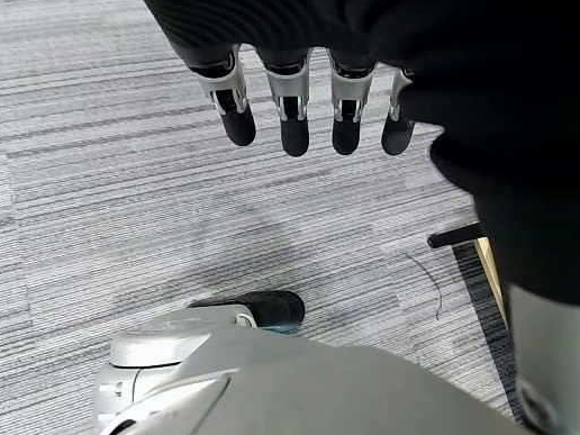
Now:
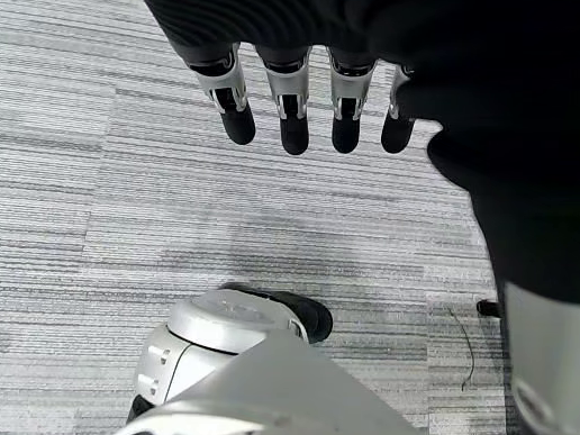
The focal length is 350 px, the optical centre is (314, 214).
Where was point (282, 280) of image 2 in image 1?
[244, 283]
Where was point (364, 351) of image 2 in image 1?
[342, 318]
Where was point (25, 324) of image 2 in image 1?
[1, 415]
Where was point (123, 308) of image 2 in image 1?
[94, 365]
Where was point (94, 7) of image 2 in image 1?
out of view
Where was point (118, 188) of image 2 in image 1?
[46, 252]
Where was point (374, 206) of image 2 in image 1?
[310, 184]
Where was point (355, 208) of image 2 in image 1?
[291, 191]
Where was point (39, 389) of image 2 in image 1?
out of view
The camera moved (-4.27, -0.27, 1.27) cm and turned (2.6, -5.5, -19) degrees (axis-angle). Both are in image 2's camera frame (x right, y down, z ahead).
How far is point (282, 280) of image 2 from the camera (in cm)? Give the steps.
In image 1: (244, 283)
Lens distortion: small
Without the rotation = (244, 283) rotated by (-2.6, 5.5, 19) degrees = (256, 277)
Shift in x = 256 - 282 = -26 px
Pixels from centre = 256 - 314 = -58 px
Depth = (focal length · move right - pixels from centre · move ahead) / shift = (350 · (-4.27) - (-58) · 1.27) / (-26) = (-1494.5 - (-73.66)) / (-26) = -1420.84 / (-26) = 54.6 cm
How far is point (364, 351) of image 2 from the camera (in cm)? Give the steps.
In image 1: (342, 318)
Lens distortion: small
Without the rotation = (342, 318) rotated by (-2.6, 5.5, 19) degrees = (337, 345)
Shift in x = 337 - 364 = -27 px
Pixels from centre = 337 - 314 = 23 px
Depth = (focal length · move right - pixels from centre · move ahead) / shift = (350 · (-4.27) - 23 · 1.27) / (-27) = (-1494.5 - 29.21) / (-27) = -1523.71 / (-27) = 56.4 cm
